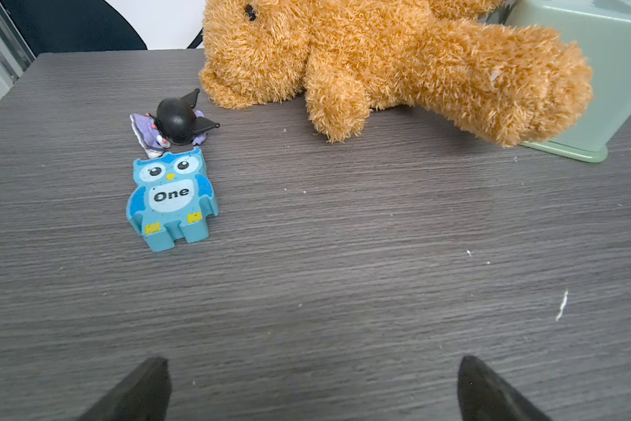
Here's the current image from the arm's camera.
- How much should the hand move up or down, in its own frame, to line up with the small black figurine @ x=178, y=123?
- Offset is 36 millimetres up.
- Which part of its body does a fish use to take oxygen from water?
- A fish uses its gills to take oxygen from water.
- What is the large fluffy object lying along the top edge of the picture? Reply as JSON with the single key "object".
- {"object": "plush toy"}
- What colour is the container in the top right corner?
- The container is pale green.
- Looking at this photo, what's the depth of the small black figurine @ x=178, y=123?
- It's about 234 millimetres away.
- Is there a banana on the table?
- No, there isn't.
- what's the side-to-side gap from the fingers to the blue owl toy @ x=171, y=199
- For the blue owl toy @ x=171, y=199: 85 millimetres left.
